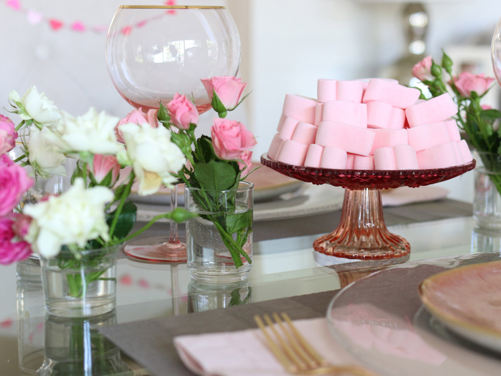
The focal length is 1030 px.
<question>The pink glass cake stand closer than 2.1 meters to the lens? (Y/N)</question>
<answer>Y</answer>
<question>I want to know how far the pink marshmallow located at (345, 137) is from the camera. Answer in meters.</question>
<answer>0.792</answer>
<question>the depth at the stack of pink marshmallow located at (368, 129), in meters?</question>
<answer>0.797</answer>
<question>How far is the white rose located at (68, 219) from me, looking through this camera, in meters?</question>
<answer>0.628</answer>
